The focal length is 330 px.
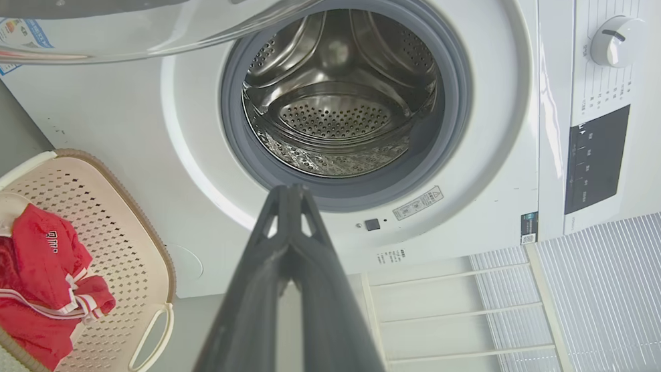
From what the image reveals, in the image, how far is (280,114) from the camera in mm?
516

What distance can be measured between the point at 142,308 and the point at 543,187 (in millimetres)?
658

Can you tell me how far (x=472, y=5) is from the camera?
1.280ft

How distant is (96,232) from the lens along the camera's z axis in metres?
0.51

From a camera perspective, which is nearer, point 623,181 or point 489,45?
point 489,45

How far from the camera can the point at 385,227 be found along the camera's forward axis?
57.3 centimetres

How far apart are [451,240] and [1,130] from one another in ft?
2.40

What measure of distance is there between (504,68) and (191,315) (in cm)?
78.2

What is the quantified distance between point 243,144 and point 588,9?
1.534 feet

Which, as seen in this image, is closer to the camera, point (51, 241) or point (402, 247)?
point (51, 241)

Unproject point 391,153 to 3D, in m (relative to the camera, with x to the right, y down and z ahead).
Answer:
(0.096, -0.052, 0.534)

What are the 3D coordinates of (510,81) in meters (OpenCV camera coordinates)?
(0.229, -0.134, 0.436)

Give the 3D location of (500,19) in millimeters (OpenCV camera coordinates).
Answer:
(200, -196, 396)

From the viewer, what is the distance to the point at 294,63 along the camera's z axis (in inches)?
18.42

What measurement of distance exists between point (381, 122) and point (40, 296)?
0.52m

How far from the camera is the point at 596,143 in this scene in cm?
48.6

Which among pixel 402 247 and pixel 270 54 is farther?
pixel 402 247

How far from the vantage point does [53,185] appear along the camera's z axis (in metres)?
0.43

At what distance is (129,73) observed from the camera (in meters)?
0.42

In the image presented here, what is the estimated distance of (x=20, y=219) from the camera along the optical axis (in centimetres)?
40.2

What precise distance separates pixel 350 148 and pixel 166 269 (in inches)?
14.62
